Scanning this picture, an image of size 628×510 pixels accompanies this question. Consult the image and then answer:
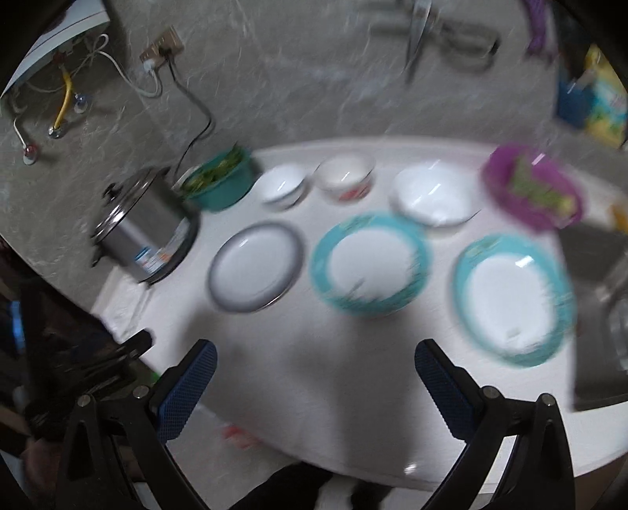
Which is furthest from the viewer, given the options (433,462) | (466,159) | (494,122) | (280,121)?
(280,121)

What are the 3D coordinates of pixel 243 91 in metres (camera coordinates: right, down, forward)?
(-0.169, -0.429, 0.442)

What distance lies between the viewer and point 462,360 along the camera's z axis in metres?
0.25

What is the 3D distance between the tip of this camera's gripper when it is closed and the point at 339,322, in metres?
0.22

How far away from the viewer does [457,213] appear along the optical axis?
0.37 metres

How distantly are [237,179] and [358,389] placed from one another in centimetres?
52.9

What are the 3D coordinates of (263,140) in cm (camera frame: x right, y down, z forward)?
(-13.4, -34.8, 56.4)

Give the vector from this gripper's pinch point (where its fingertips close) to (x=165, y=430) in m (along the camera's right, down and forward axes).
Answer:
(-0.050, 0.016, -0.074)

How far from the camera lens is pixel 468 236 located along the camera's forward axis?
34.1 centimetres

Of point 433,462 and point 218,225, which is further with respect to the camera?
point 218,225

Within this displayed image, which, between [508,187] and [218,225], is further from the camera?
[218,225]

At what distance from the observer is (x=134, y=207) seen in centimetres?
38.6

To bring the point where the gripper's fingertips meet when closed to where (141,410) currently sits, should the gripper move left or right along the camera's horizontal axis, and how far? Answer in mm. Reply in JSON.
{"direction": "left", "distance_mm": 56}

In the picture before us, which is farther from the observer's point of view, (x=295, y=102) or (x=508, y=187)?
(x=295, y=102)

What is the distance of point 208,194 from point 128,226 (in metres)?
0.21

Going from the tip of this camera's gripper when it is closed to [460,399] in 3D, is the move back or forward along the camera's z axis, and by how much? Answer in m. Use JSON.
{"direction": "back", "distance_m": 0.067}

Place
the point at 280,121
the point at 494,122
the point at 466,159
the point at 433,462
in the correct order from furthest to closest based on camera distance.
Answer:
the point at 280,121
the point at 466,159
the point at 494,122
the point at 433,462

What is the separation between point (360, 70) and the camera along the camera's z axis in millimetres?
341

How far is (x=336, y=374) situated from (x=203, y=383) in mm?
240

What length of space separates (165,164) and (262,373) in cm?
76.6

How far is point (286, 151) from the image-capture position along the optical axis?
1.855 feet

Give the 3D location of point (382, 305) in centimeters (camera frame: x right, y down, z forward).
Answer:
(9.7, 4.8, 33.1)

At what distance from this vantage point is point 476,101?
0.30 m

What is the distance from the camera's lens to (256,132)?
544 mm

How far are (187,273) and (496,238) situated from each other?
0.63 m

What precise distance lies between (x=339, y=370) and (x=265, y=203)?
0.37 metres

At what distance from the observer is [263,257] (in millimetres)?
458
